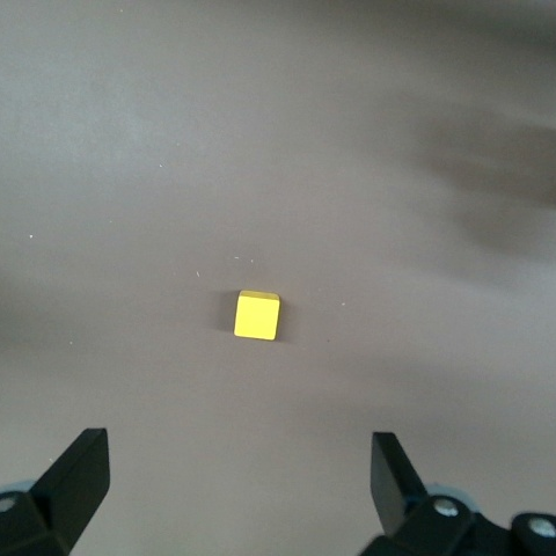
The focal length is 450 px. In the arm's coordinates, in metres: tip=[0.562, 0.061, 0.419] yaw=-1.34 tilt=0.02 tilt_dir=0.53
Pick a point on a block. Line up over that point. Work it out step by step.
Block: pixel (257, 315)
Spot straight below the gripper: (263, 299)
Gap right in the image ≈ -0.007 m
Gap up in the image ≈ -0.019 m
Image right, in the arm's axes = (cos(yaw), sin(yaw)) = (cos(-1.34), sin(-1.34)) = (0.229, -0.973)
Image up, in the arm's axes = (-sin(yaw), cos(yaw)) = (0.973, 0.229)
Move = gap right · image right + gap up · image up = -0.007 · (0.229, -0.973) + (-0.019) · (0.973, 0.229) = (-0.020, 0.002) m
New position = tip + move = (0.562, 0.061) + (-0.020, 0.002) = (0.542, 0.063) m
Length of the move = √((-0.020)² + 0.002²) = 0.02010 m
Lined up before the move (within 0.02 m)? 0.02010 ≥ 0.02, so no
